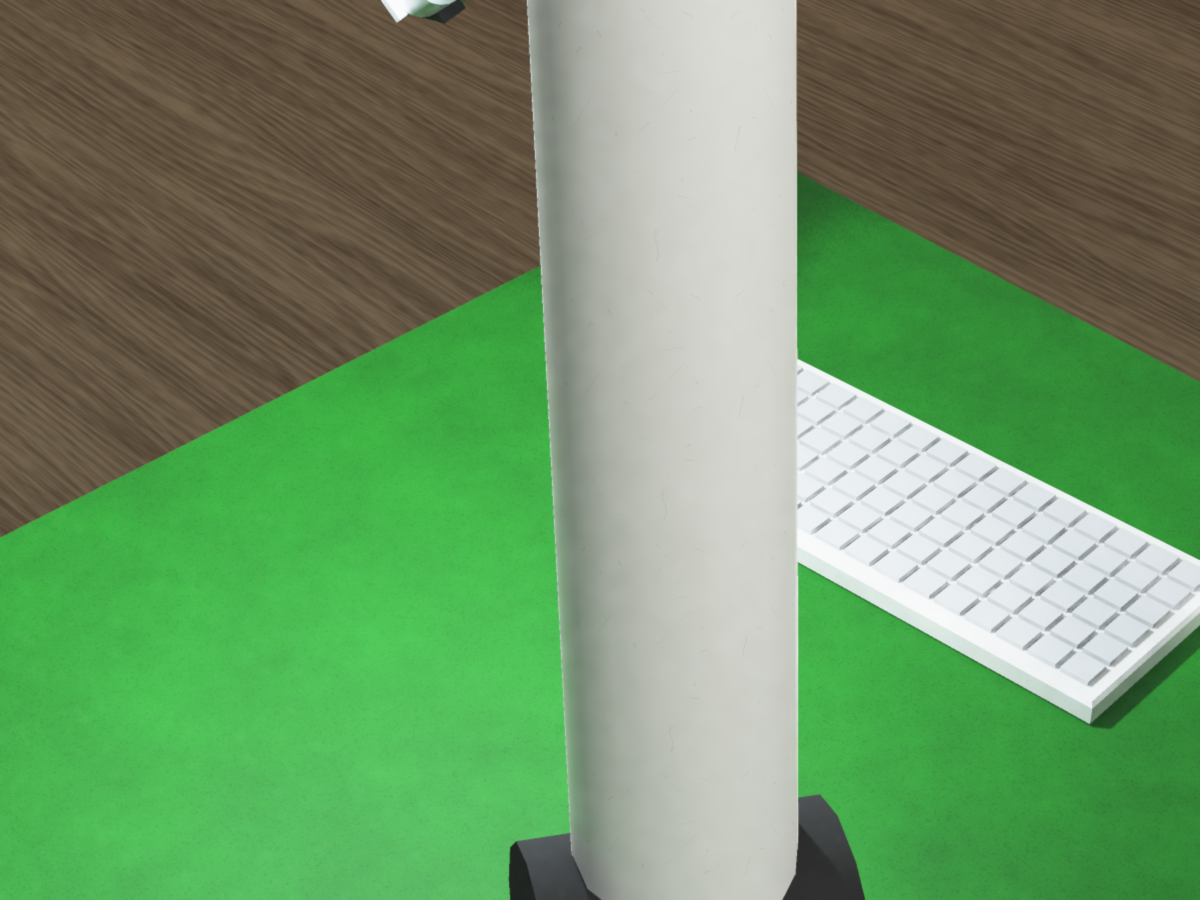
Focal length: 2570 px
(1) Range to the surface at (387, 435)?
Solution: About 1.42 m.
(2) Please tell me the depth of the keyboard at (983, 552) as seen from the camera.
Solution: About 1.32 m.
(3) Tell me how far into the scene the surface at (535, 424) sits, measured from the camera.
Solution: About 1.43 m.
